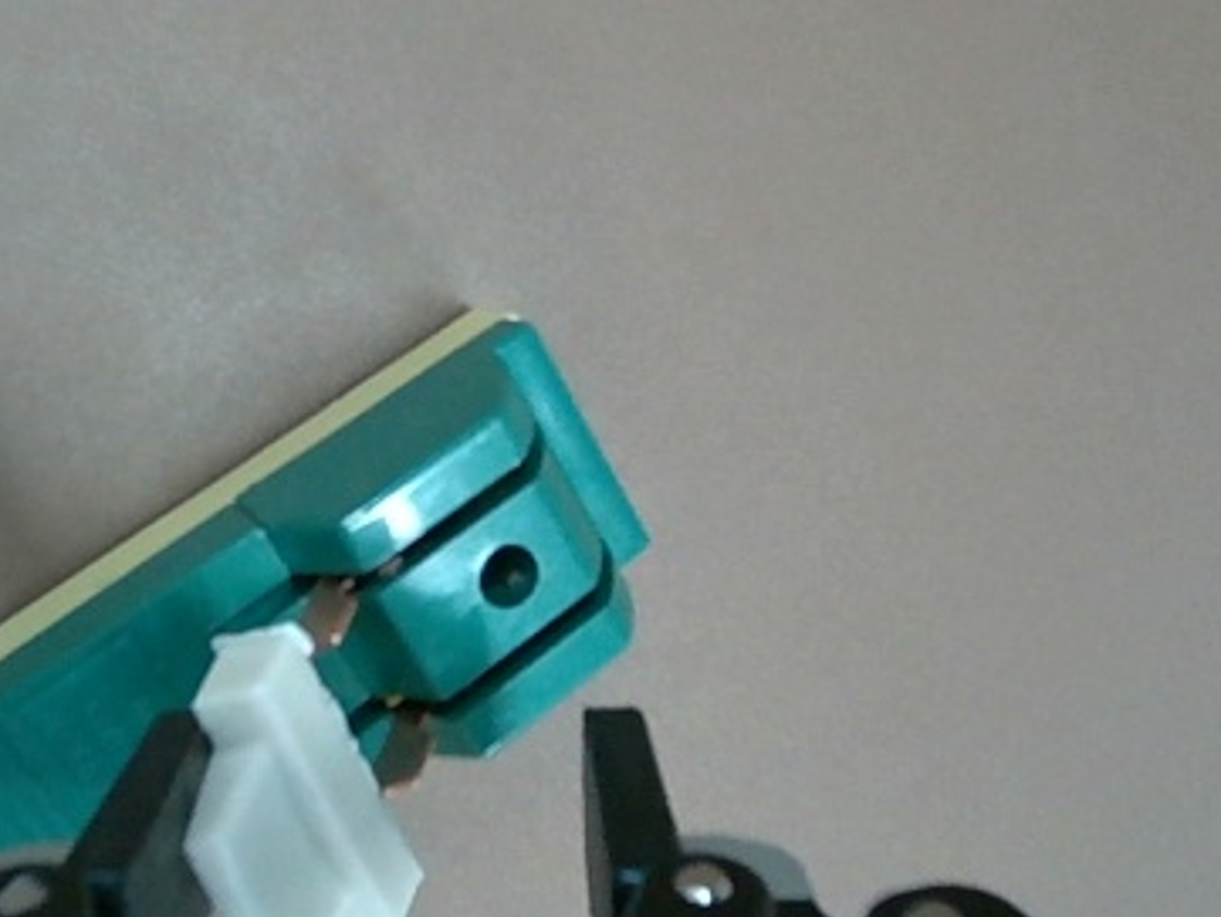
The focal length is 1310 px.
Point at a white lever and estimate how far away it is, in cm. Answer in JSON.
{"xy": [309, 810], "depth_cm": 14.7}
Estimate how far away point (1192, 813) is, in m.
0.28
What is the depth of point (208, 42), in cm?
20.7
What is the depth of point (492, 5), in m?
0.23
